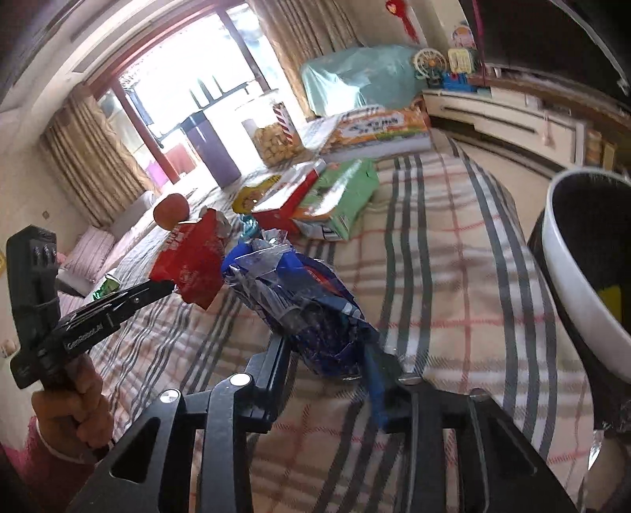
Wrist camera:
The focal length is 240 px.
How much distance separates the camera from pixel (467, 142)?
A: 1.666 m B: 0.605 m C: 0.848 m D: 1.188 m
D: 1.188 m
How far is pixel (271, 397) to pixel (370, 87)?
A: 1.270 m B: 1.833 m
B: 1.833 m
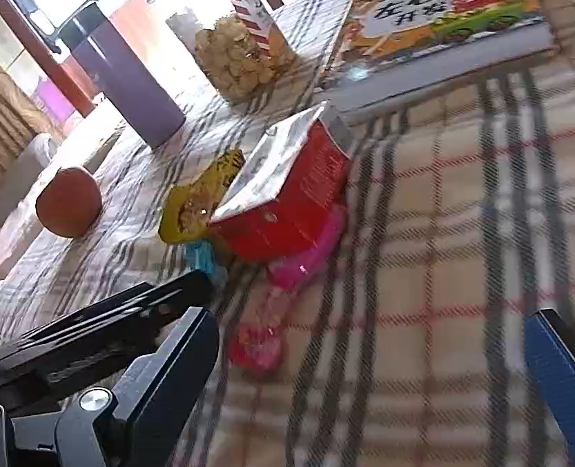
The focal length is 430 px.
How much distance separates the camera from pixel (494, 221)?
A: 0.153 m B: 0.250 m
A: 0.153 m
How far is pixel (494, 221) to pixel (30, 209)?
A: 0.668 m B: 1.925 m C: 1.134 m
B: 1.925 m
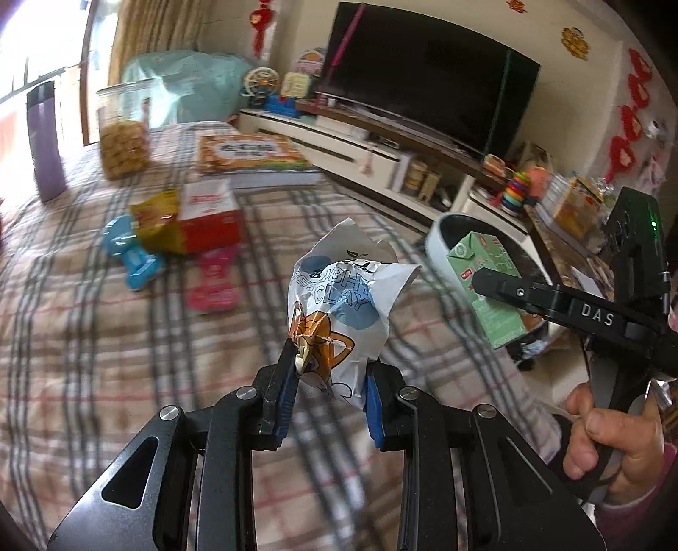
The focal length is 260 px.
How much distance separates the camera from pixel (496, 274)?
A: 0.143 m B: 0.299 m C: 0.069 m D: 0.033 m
A: 0.143 m
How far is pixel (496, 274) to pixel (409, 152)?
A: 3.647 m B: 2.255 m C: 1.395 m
C: 1.395 m
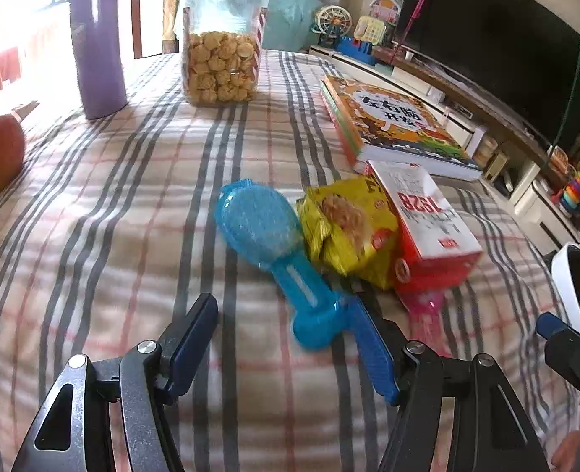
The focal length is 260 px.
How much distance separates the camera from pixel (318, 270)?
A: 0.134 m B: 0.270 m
A: 0.134 m
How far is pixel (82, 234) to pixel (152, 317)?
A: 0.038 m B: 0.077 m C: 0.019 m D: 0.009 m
B: 0.077 m
